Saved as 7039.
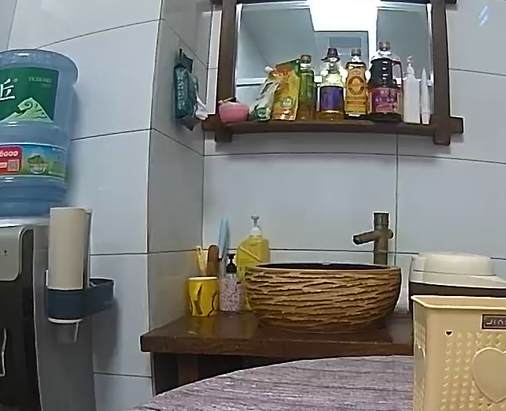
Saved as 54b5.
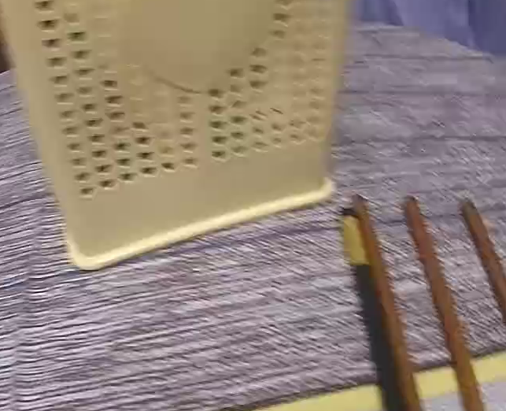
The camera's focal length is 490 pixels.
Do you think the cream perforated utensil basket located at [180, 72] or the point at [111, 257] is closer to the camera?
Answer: the cream perforated utensil basket located at [180, 72]
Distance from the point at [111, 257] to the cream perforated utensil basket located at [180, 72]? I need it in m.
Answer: 0.09 m
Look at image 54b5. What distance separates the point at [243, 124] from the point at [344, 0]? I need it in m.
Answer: 0.07 m
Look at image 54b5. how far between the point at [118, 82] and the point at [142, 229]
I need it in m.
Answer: 0.07 m
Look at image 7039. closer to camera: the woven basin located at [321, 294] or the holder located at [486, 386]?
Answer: the holder
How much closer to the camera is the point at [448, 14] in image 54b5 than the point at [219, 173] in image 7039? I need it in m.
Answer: 0.70 m
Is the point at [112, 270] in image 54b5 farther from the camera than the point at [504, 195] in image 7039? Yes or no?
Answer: no
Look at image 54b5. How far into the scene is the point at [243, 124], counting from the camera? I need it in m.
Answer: 0.20 m
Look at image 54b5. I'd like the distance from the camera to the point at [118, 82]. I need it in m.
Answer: 0.17 m
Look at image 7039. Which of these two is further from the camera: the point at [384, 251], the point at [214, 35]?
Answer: the point at [214, 35]
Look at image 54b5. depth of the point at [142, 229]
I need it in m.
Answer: 0.21 m
